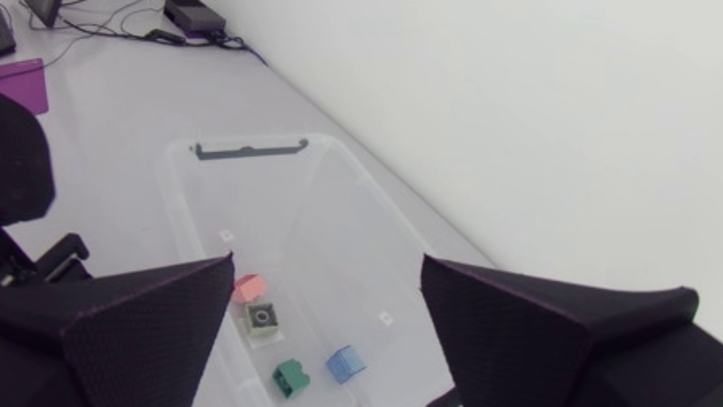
Comparing how far the point at <210, 117> and the point at <275, 238> are from the camera, the farther is the point at <210, 117>.
The container near <299, 222> and the point at <626, 107> sit about 49.9 centimeters from each other.
Comparing the point at <339, 218> and the point at <462, 225>, the more distant object is the point at <462, 225>.
A string stretched from the point at <210, 117> to the point at <462, 225> would measure 51.5 centimeters.
The camera is separated from the container near <299, 222> by 42.2 centimeters.
From where the picture was taken, the point at <626, 107> is about 43.2 centimeters away.
Measured from the camera, the point at <641, 239> is 46.1 centimeters away.
